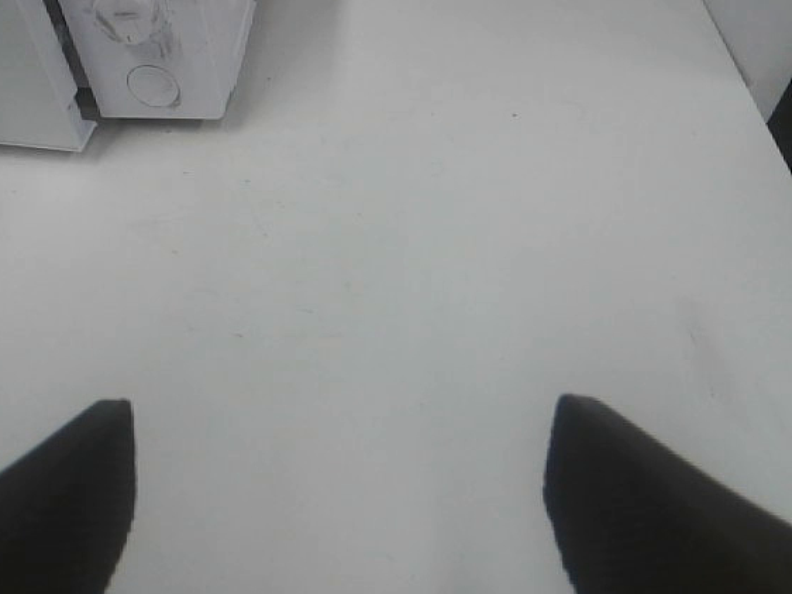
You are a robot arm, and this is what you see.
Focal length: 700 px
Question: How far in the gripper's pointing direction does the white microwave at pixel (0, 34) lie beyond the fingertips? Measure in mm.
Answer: 388

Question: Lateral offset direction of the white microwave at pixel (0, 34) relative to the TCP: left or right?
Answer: left

